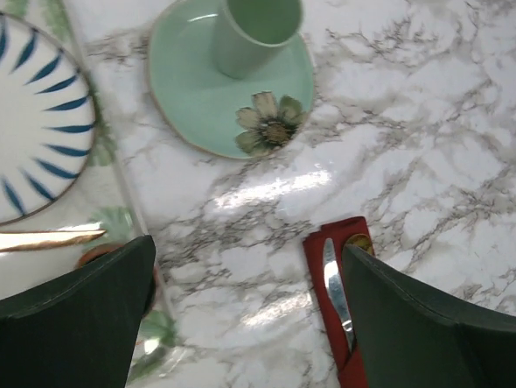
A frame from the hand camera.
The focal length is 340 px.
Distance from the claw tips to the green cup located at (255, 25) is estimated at 31.4 cm.
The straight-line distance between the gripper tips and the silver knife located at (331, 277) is 29.7 cm.
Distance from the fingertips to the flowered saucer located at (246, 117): 28.8 cm.
